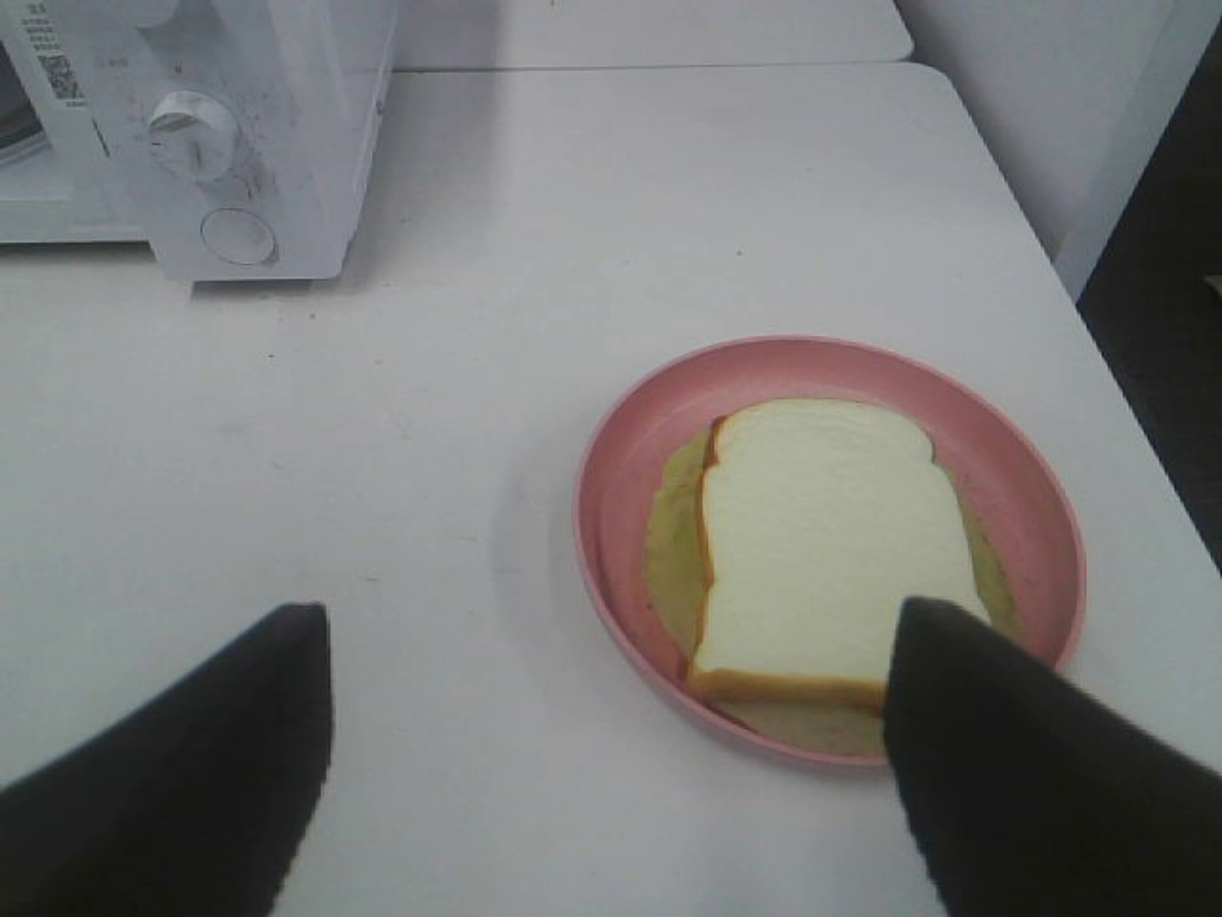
the round button near [235, 234] measured width (m): 0.035
further back: the round button near [235, 234] or the pink plate near [1012, 488]: round button
